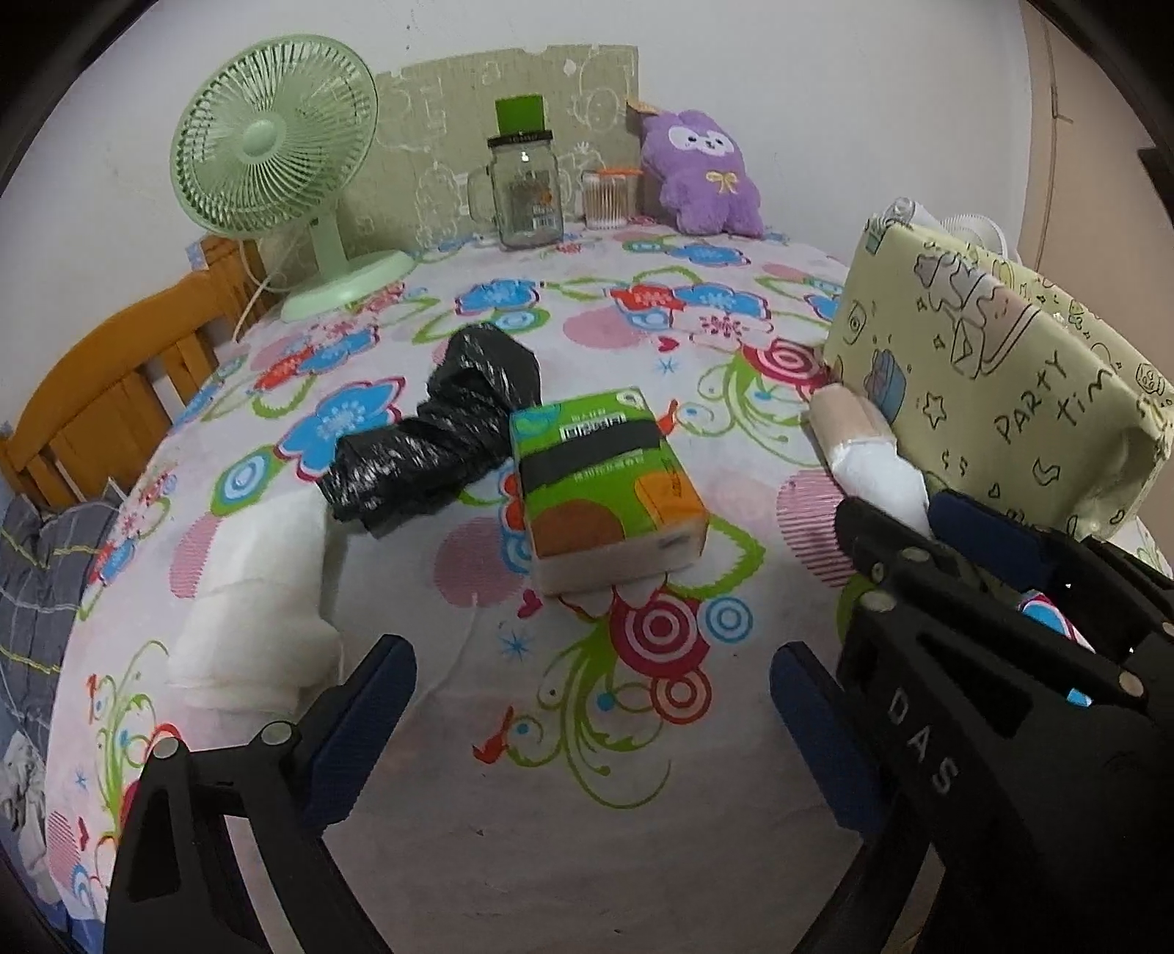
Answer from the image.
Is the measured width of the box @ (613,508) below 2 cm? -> No
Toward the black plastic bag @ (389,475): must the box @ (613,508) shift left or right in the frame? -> Left
